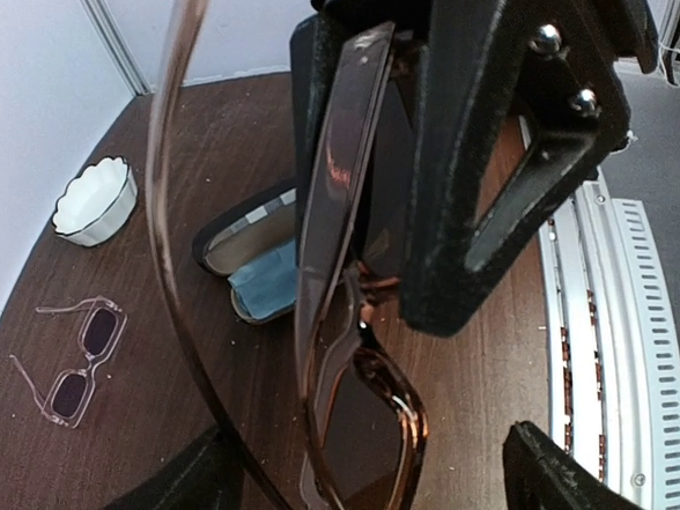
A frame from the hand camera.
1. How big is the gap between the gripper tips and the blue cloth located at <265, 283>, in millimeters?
It measures 266mm.
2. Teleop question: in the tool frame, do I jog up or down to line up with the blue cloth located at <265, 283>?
It's down in the gripper's frame.
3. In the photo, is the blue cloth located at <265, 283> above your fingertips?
Yes.
